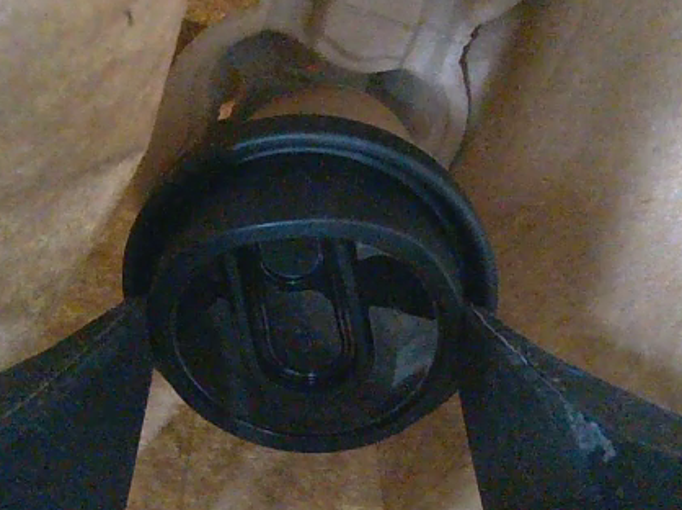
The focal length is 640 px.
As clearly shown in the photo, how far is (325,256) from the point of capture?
13.5 cm

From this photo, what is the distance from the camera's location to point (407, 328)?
0.138m

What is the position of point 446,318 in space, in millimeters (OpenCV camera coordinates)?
(22, 13, 136)

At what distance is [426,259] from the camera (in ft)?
0.418

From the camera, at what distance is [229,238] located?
12.1 cm

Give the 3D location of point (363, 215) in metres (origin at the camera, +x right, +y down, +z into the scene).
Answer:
(0.004, -0.007, 0.122)

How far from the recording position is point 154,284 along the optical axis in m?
0.131

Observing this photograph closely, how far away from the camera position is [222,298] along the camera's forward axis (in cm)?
13.8

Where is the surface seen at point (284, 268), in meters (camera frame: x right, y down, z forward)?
(-0.012, 0.003, 0.136)

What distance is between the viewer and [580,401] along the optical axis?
3.68 inches

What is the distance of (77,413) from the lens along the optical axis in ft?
0.338

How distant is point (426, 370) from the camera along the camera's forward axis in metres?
0.141
